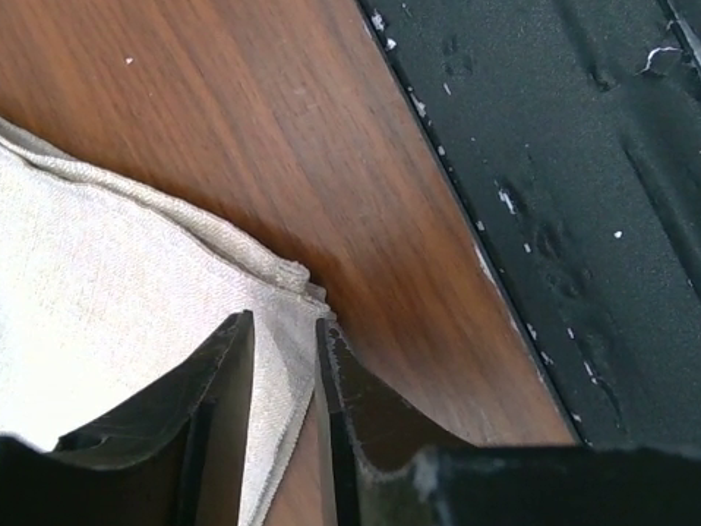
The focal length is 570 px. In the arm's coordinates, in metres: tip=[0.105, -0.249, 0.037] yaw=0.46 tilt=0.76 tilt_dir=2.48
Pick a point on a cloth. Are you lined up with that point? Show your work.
Cloth: at (21, 286)
Where the gripper would land, going straight down: (310, 310)
Error right in the picture ≈ -0.111 m
Error up in the picture ≈ -0.004 m
Picture right, in the arm's axes = (cos(yaw), sin(yaw)) = (cos(0.46), sin(0.46)) = (0.896, 0.444)
Picture up, in the arm's axes = (-sin(yaw), cos(yaw)) = (-0.444, 0.896)
Move = error right · picture right + error up · picture up = -0.111 · (0.896, 0.444) + (-0.004) · (-0.444, 0.896) = (-0.098, -0.053) m
Target = tip + move = (0.105, -0.249) + (-0.098, -0.053) = (0.007, -0.302) m
Distance to move = √((-0.098)² + (-0.053)²) = 0.111 m
Lined up (within 0.02 m)? 0.111 ≥ 0.02, so no
